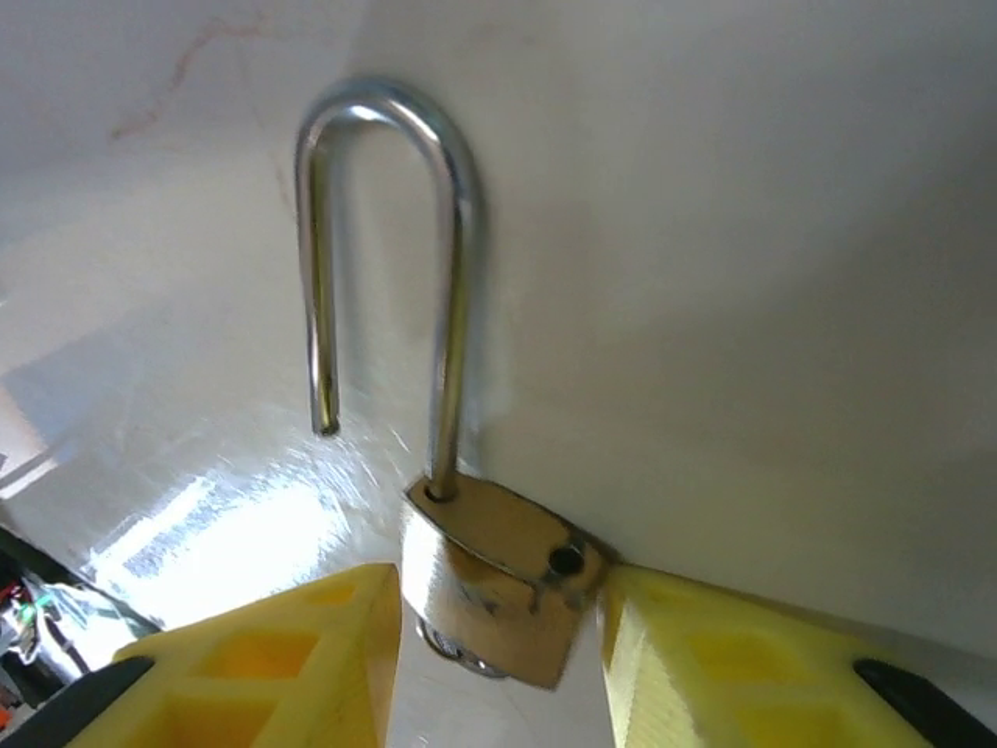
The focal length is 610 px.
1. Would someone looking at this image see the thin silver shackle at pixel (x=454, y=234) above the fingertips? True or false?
True.
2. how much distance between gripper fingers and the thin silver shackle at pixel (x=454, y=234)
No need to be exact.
6 centimeters.
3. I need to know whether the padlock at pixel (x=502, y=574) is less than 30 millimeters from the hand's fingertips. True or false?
True.
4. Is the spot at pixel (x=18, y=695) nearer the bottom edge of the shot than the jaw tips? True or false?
True.
